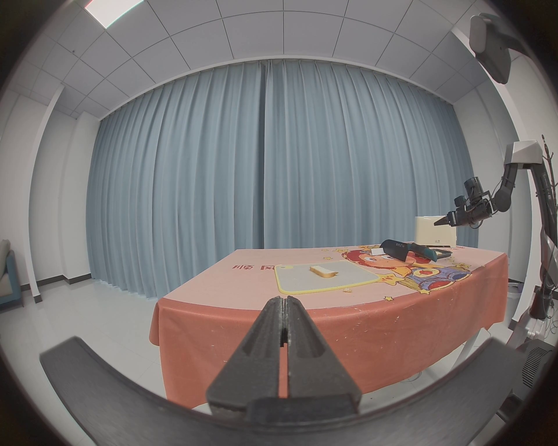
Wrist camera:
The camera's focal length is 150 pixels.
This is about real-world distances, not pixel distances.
Prompt: Measure how far the point at (291, 167) and the point at (407, 313) are from each other.
Response: About 128 cm

Prompt: what depth is the point at (182, 217) at
Response: About 134 cm

Prompt: Which has the larger depth value, the point at (291, 167) or the point at (407, 313)?
Response: The point at (291, 167)

Prompt: distance from camera to the point at (262, 110)?
Response: About 128 cm

